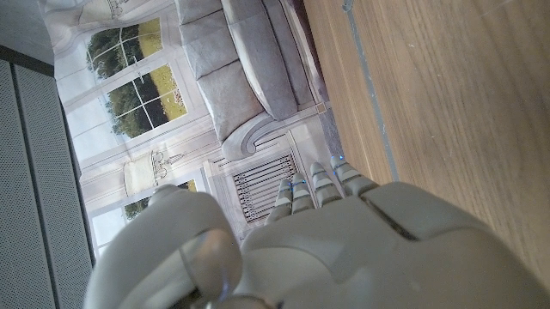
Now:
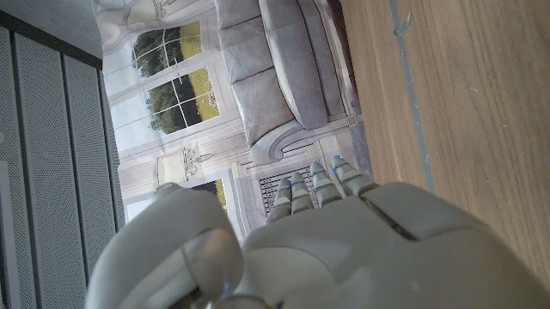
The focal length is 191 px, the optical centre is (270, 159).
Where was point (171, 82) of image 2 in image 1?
[132, 83]
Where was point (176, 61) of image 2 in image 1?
[136, 60]
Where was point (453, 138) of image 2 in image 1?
[402, 103]
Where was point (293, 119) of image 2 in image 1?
[263, 111]
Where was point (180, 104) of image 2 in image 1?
[143, 105]
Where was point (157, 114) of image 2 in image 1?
[119, 117]
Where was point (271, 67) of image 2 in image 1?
[237, 60]
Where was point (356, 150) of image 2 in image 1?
[327, 137]
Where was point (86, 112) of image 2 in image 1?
[45, 126]
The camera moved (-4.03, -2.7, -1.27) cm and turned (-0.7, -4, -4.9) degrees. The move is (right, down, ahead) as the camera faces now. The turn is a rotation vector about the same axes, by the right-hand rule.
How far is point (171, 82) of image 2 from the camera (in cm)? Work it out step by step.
Same point in image 1: (132, 83)
Lens distortion: small, but non-square pixels can throw off triangulation
Depth by eye ≈ 64.0 cm
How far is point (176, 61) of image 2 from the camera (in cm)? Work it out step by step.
Same point in image 1: (136, 60)
Lens distortion: small, but non-square pixels can throw off triangulation
Depth by eye ≈ 63.4 cm
